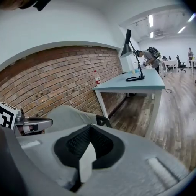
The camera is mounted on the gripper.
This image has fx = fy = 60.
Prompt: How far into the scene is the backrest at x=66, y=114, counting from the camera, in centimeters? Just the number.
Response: 45.5

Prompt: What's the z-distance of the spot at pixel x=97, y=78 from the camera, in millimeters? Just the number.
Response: 771

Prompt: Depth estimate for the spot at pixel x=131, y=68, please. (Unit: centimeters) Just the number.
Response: 143.8

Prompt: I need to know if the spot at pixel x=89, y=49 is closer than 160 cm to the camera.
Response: yes

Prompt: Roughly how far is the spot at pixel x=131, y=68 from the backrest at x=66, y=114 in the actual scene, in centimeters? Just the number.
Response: 185.0

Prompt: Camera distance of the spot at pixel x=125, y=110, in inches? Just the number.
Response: 50.0

